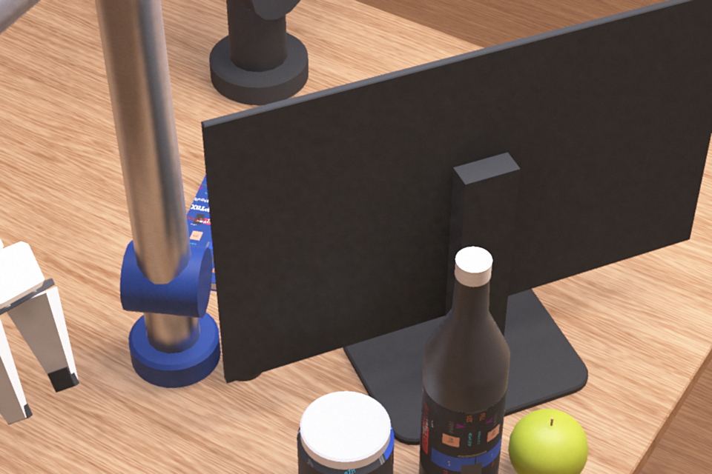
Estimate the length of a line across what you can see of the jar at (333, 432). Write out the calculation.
Actual size ≈ 8.6 cm
Edge pixels: (297, 432), (393, 432)
Apparent size = 393 - 297 = 96 px
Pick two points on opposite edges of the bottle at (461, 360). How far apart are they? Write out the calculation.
Actual size ≈ 7.4 cm
Edge pixels: (423, 359), (508, 363)
Apparent size = sqrt((508 - 423)^2 + (363 - 359)^2) = 85 px
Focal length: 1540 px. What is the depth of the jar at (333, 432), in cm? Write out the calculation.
Distance = focal length * actual size / apparent size = 1540 * 8.6 / 96 = 138.0 cm
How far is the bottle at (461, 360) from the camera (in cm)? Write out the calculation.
Distance = focal length * actual size / apparent size = 1540 * 7.4 / 85 = 134.1 cm
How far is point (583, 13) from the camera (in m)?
3.336
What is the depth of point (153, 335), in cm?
155.0
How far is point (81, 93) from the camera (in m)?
1.923
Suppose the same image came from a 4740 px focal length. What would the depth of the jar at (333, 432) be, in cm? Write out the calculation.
Distance = focal length * actual size / apparent size = 4740 * 8.6 / 96 = 424.6 cm
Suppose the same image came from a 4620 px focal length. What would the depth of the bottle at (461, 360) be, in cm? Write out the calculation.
Distance = focal length * actual size / apparent size = 4620 * 7.4 / 85 = 402.2 cm
